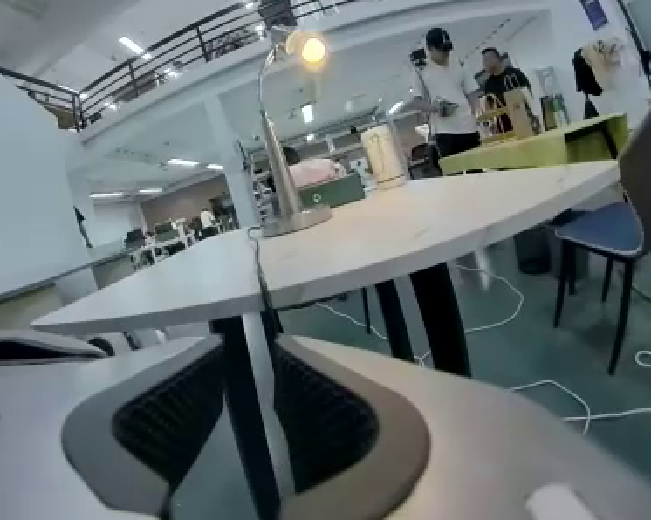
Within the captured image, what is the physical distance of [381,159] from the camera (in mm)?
706

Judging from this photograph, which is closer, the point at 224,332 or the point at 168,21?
the point at 224,332

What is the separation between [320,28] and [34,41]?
18.117 ft

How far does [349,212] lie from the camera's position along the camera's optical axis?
52.4cm

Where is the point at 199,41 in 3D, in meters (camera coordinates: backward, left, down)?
(-2.633, 1.626, -3.113)

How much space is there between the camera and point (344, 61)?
121.09 inches

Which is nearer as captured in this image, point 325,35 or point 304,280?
point 304,280

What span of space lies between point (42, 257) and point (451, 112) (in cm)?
325.2

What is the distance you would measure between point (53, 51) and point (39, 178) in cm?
452.0

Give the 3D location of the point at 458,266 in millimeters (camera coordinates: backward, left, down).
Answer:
(-1893, -935, 63)

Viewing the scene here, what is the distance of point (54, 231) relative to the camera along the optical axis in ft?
4.087

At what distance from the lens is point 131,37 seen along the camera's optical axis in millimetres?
3410

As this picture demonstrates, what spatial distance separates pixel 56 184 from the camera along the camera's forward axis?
1.261 metres

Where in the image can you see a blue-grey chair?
(646, 203)

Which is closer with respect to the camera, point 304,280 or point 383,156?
point 304,280

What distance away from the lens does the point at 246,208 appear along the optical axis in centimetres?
322.7

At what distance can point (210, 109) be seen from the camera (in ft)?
9.164

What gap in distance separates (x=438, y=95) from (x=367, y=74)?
2.631 metres
